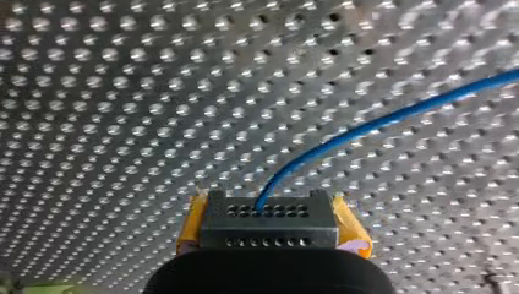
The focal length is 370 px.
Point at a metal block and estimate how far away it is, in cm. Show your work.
Location: (294, 223)
Opposite edges: (203, 219), (333, 219)
Size in the image = 333 - 203 = 130 px
Actual size: about 3.8 cm
Distance = focal length * actual size / size in the image = 370 * 3.8 / 130 = 10.8 cm
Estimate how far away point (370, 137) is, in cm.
24.6
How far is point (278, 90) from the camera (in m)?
0.235
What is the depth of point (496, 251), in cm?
29.3
